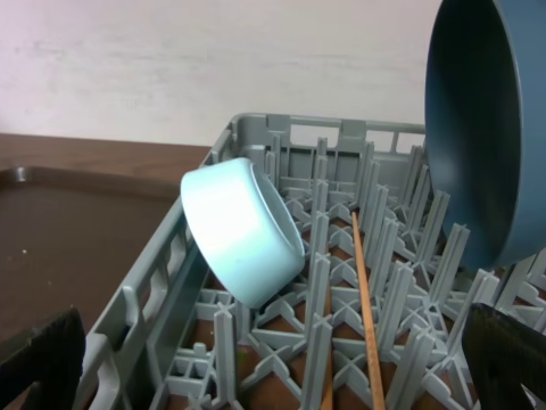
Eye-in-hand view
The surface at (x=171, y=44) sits 552 mm from the camera.
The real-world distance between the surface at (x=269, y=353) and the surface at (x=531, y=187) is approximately 194 mm.
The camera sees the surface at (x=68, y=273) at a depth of 346 mm.
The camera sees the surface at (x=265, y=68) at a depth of 558 mm.
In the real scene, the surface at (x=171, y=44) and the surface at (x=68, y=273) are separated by 369 mm, point to point.
